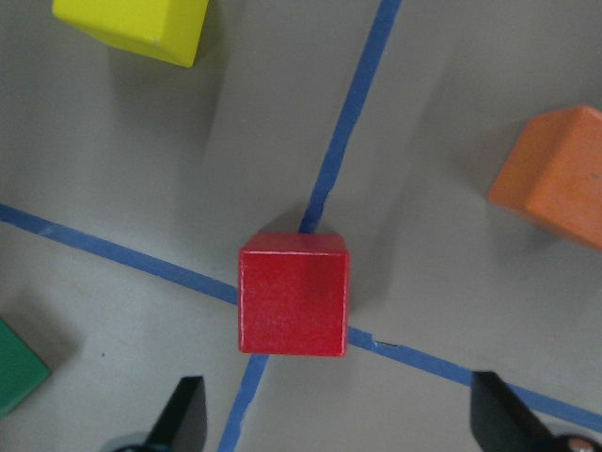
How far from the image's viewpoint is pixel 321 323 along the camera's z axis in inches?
7.61

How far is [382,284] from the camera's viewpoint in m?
0.24

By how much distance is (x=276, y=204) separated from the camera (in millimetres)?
236

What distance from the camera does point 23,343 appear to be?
0.25 m

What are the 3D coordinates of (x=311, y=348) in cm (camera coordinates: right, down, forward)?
(0.2, 5.6, 19.5)

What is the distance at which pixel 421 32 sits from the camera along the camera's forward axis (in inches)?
8.66

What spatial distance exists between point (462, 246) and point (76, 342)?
0.741 feet

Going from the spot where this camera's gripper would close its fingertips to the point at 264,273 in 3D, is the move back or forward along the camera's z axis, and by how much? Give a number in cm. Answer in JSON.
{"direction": "forward", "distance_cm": 3.2}

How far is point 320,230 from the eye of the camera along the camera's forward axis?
237 millimetres

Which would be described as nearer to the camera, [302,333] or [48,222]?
[302,333]

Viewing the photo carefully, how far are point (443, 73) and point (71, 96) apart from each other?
196mm

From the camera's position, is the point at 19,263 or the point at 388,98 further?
the point at 19,263

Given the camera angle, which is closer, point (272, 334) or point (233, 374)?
point (272, 334)

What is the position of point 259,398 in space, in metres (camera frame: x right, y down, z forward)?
(-0.028, 0.102, 0.252)

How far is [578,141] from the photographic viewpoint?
179 mm

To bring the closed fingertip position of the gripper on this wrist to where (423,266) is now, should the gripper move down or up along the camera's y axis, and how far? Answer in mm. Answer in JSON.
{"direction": "up", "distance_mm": 37}

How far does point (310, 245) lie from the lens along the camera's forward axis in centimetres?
20.3

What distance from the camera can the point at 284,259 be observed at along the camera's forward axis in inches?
7.49

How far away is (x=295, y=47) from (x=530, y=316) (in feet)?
0.63

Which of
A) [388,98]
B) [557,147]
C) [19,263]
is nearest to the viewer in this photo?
[557,147]

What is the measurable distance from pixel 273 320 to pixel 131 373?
0.377 feet

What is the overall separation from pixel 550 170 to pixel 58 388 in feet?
0.94

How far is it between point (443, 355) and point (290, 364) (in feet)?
0.28

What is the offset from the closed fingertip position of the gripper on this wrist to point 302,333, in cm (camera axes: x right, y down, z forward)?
(-1.3, -1.1, 3.5)

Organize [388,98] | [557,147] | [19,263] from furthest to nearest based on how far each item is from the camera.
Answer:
[19,263] → [388,98] → [557,147]

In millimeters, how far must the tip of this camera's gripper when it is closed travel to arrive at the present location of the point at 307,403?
103

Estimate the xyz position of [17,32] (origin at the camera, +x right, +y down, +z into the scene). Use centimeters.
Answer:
(-15.4, -10.1, 22.9)
